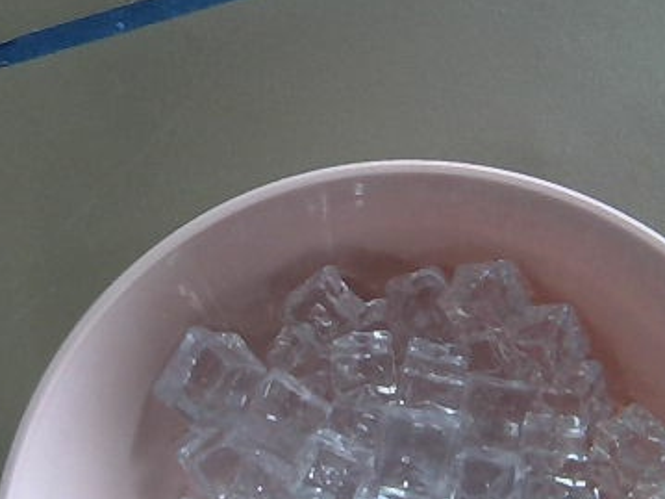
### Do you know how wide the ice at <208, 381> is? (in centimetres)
roughly 2.6 centimetres

